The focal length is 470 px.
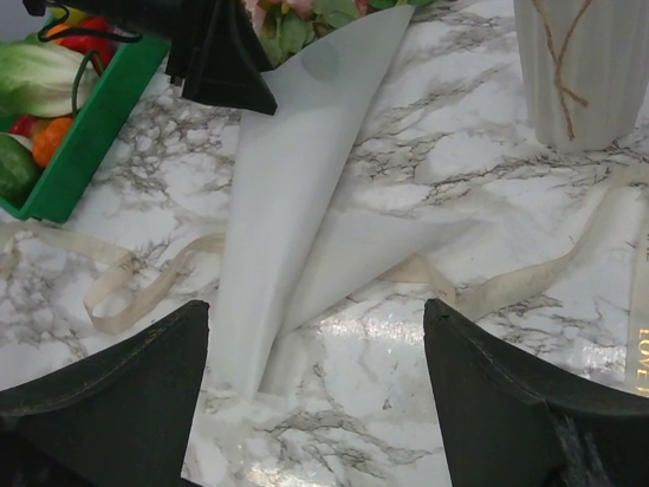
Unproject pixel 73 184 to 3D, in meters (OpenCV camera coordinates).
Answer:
(-0.342, -0.080, 0.635)

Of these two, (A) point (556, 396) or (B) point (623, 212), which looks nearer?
(A) point (556, 396)

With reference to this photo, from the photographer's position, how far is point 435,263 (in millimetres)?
391

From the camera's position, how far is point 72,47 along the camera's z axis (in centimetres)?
66.2

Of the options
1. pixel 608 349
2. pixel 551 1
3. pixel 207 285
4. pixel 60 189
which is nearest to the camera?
pixel 551 1

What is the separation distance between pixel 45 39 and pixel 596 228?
0.720 meters

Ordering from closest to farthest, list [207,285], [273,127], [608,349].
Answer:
[608,349] < [273,127] < [207,285]

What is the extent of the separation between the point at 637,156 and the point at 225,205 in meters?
0.392

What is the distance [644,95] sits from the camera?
0.360 metres

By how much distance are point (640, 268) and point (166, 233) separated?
470mm

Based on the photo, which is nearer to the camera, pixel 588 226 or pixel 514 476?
pixel 514 476

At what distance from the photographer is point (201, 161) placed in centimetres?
56.4

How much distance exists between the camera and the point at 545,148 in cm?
38.2

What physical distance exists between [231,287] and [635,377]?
324 mm

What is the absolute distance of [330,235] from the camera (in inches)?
17.54

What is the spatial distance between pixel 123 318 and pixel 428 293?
35.3cm

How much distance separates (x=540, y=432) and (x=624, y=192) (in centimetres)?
34.8

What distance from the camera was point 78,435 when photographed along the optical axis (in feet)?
0.241

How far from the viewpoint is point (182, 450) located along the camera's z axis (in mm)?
122

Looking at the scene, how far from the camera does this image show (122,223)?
0.591m

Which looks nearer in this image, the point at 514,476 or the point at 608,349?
the point at 514,476

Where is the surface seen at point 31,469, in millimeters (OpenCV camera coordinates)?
(-40, 31, 62)

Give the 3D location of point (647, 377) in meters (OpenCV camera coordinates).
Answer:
(0.213, 0.089, 0.299)
